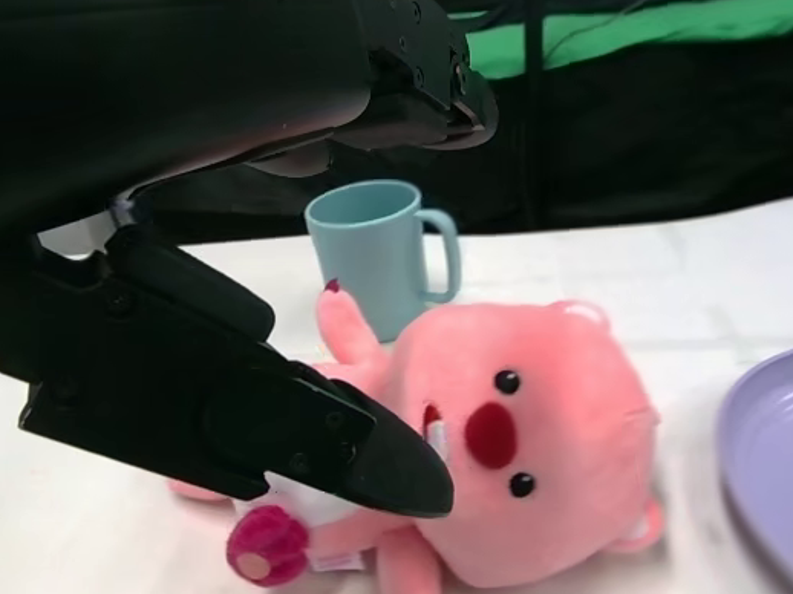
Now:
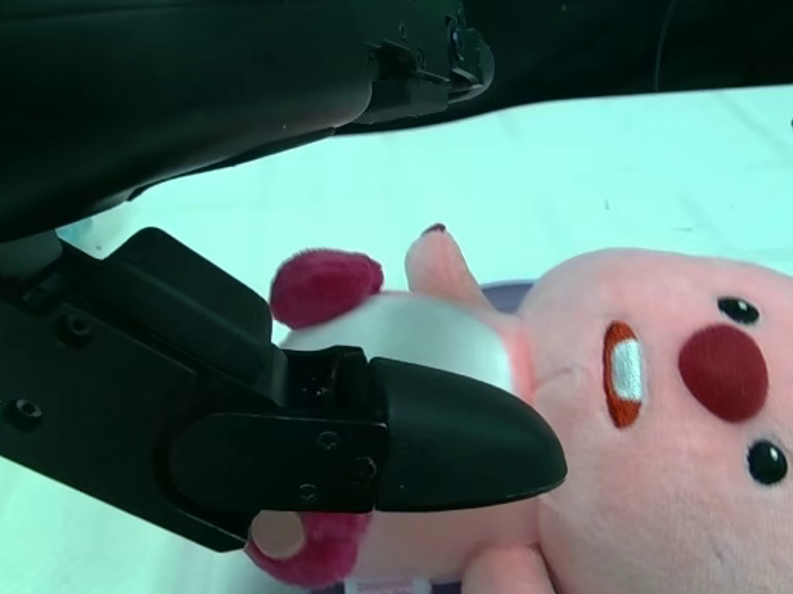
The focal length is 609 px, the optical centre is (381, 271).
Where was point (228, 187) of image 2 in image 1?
[531, 269]
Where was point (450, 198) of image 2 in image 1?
[743, 279]
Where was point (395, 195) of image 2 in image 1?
[688, 276]
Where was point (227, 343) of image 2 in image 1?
on the gripper
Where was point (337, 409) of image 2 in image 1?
on the gripper
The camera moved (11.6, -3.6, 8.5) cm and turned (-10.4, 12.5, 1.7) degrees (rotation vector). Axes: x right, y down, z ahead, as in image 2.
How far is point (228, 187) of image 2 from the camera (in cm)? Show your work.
Match in image 1: (531, 269)
Lens distortion: small
Without the rotation = (531, 269) rotated by (10.4, -12.5, -1.7) degrees = (395, 156)
Parallax in x = 395 − 228 = 167 px
Pixels from centre = 395 − 381 = 14 px
Depth = (focal length × move right − pixels from centre × move ahead) / parallax = (609 × 11.6 − 14 × 8.5) / 167 = (7064.4 − 119) / 167 = 6945.4 / 167 = 41.6 cm
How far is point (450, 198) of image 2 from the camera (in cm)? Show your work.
Match in image 1: (743, 279)
Lens distortion: small
Without the rotation = (743, 279) rotated by (10.4, -12.5, -1.7) degrees = (584, 164)
Parallax in x = 584 − 450 = 134 px
Pixels from centre = 584 − 381 = 203 px
Depth = (focal length × move right − pixels from centre × move ahead) / parallax = (609 × 11.6 − 203 × 8.5) / 134 = (7064.4 − 1725.5) / 134 = 5338.9 / 134 = 39.8 cm
